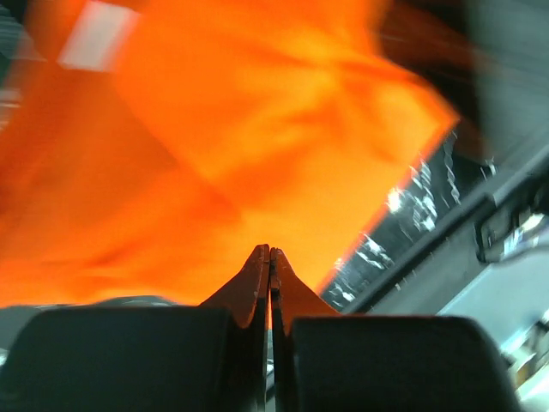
closer one? the spot at (310,239) / the spot at (258,278) -> The spot at (258,278)
What's the camera's distance to the spot at (398,130)? -> 17.9 cm
Calculate the distance from the spot at (258,278) to the spot at (15,143). -> 11.5 cm
please estimate depth for the spot at (144,111) -> 14.5 cm
What's the camera depth reading for the spot at (89,266)? -> 15.3 cm
